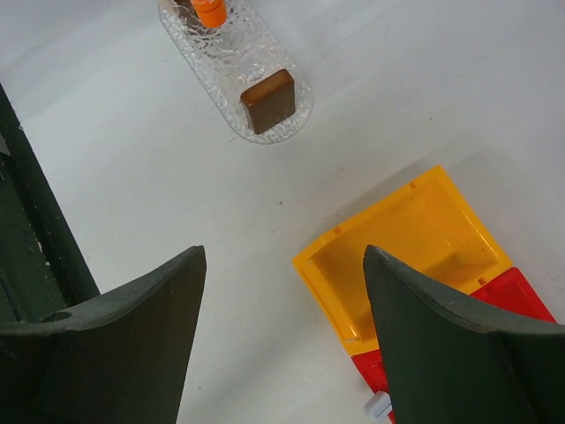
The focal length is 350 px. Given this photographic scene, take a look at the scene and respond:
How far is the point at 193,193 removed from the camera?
43.6cm

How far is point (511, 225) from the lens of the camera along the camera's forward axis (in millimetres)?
406

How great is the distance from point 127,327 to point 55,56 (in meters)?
0.559

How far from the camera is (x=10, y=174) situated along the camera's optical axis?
0.454 m

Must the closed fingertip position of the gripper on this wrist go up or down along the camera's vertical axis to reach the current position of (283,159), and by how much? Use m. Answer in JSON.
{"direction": "up", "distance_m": 0.086}

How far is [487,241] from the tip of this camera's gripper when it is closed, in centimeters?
26.5

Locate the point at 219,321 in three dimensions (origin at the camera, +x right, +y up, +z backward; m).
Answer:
(-0.079, -0.127, -0.406)

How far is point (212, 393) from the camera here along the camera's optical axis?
393 mm

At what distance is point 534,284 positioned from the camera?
0.392m

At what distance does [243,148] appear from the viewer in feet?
1.452

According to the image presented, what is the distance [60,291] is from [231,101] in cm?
32.1

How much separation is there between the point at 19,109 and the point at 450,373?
1.958 ft

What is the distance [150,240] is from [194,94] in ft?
0.661

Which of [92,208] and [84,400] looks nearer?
[84,400]

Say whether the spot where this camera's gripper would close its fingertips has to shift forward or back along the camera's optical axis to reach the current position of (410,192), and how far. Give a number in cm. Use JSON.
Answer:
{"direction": "forward", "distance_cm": 19.2}

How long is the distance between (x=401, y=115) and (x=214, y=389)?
40.1 centimetres

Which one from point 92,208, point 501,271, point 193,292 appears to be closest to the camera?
point 193,292

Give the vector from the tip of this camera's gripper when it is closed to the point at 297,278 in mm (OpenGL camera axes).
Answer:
(14, -59, -260)

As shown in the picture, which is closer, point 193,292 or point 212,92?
point 193,292

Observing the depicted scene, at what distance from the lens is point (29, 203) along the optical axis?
0.453 metres

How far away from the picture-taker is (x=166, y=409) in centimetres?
10.1

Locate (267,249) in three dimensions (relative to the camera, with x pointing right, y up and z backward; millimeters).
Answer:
(-23, -43, -418)

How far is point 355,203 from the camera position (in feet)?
1.383

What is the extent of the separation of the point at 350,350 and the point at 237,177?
0.787ft

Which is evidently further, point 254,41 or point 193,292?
point 254,41

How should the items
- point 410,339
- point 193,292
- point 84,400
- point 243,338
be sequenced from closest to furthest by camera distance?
point 84,400, point 410,339, point 193,292, point 243,338

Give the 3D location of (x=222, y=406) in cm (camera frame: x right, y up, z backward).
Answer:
(-7.3, -21.9, -39.0)
